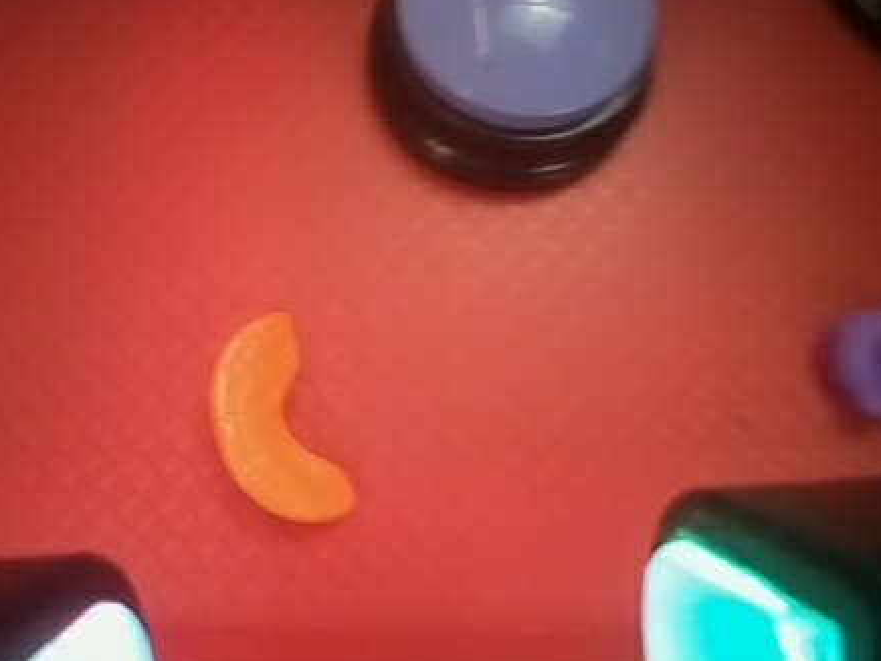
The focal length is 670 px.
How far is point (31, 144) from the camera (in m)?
0.205
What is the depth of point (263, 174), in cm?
20.6
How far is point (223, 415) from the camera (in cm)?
18.0
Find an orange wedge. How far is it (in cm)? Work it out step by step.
Position in the image: (294, 484)
Edge pixels: (237, 334), (305, 522)
Span in the image = sqrt((305 - 237)**2 + (522 - 334)**2) = 200 px
Physical span ~ 5.5 cm
Depth = focal length * physical span / span in the image = 670 * 5.5 / 200 = 18.4 cm
